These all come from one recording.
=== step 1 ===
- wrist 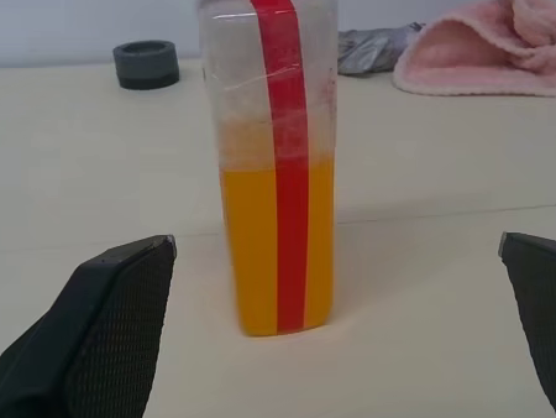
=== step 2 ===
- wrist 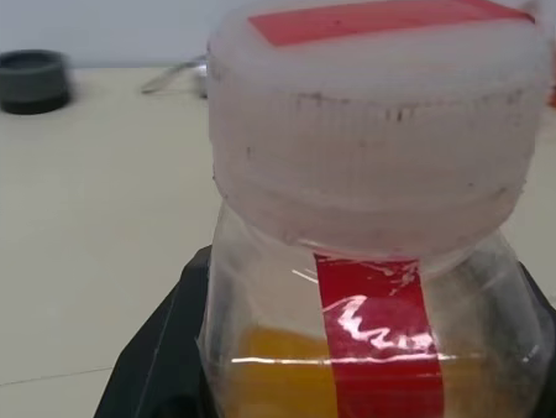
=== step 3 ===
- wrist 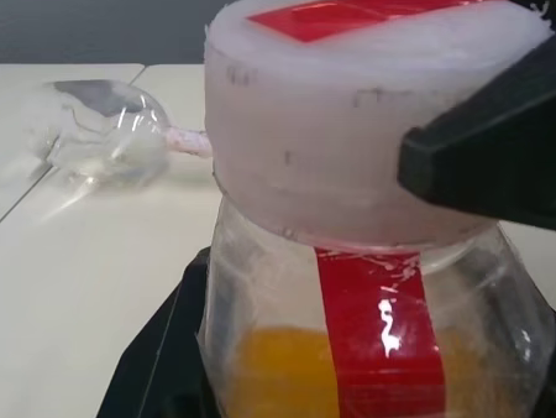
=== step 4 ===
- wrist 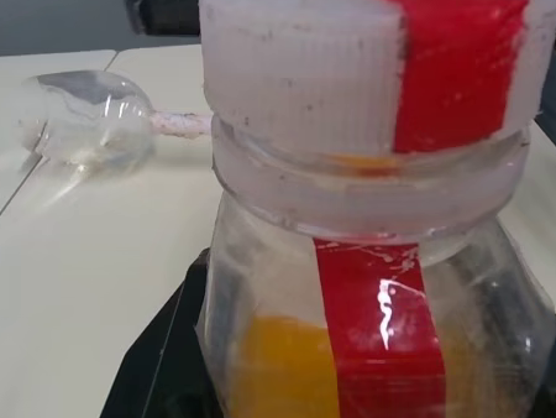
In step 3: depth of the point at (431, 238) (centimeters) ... 5.7
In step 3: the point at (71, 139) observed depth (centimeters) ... 33.1
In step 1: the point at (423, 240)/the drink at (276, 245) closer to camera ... drink at (276, 245)
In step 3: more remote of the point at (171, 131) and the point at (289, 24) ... point at (171, 131)
